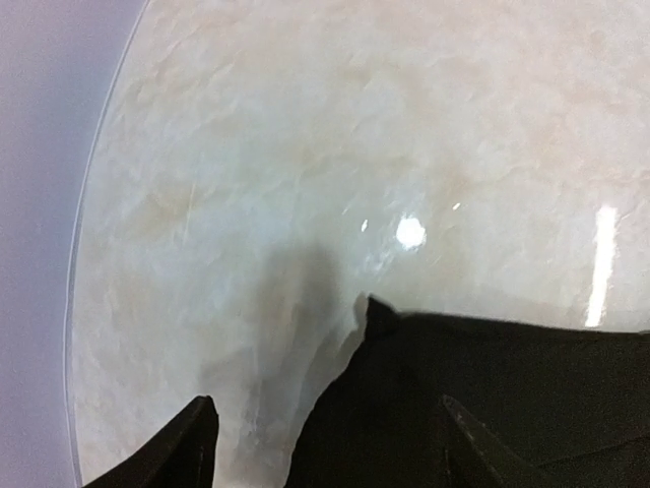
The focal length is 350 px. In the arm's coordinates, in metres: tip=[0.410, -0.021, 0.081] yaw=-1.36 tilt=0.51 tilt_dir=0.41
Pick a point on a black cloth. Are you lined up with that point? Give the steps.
Black cloth: pixel (554, 401)
Going straight down, the gripper lands at: (341, 349)
Error right in the image ~ 0.121 m
Error up in the image ~ -0.034 m
Image right, in the arm's axes = (cos(yaw), sin(yaw)) = (cos(-1.36), sin(-1.36)) = (0.209, -0.978)
Image up, in the arm's axes = (-sin(yaw), cos(yaw)) = (0.978, 0.209)
Move = error right * image right + error up * image up = 0.121 * (0.209, -0.978) + (-0.034) * (0.978, 0.209) = (-0.008, -0.125) m
Target = tip + move = (0.410, -0.021) + (-0.008, -0.125) = (0.402, -0.146) m
Length of the move = sqrt((-0.008)**2 + (-0.125)**2) = 0.125 m
Lined up (within 0.02 m)? 0.125 >= 0.02, so no
